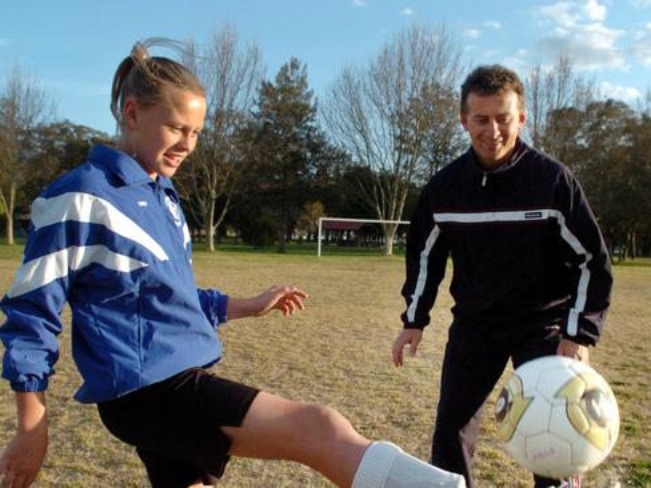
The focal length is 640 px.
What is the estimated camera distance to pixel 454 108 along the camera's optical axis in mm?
43243

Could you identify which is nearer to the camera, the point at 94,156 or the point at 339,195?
the point at 94,156

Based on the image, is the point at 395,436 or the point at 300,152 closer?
the point at 395,436

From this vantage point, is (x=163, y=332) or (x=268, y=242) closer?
(x=163, y=332)

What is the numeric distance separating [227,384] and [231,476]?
7.37ft

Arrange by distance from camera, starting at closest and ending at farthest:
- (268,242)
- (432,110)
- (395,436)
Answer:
(395,436), (432,110), (268,242)

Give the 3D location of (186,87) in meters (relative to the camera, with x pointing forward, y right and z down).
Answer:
(2.03, -0.44, -0.50)

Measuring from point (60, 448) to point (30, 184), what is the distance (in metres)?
57.1

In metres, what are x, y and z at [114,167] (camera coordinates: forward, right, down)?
(1.93, -0.63, -0.23)

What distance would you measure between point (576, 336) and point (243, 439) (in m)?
1.68

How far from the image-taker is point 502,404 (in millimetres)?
2273

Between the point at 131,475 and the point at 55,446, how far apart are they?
30.2 inches

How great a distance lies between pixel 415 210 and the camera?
343 cm

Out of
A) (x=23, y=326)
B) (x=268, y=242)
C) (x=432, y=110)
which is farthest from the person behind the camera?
(x=268, y=242)

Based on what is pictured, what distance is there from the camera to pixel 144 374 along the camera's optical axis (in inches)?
69.2

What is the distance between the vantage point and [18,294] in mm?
1700

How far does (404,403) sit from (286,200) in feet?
155

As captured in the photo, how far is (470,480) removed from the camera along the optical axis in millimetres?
2882

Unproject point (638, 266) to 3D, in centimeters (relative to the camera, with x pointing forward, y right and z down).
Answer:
(4081, 2046, 144)

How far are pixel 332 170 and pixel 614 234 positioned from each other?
83.4ft

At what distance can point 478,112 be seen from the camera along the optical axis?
115 inches

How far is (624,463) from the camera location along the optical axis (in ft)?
13.2

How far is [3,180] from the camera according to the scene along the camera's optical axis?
43.2 m
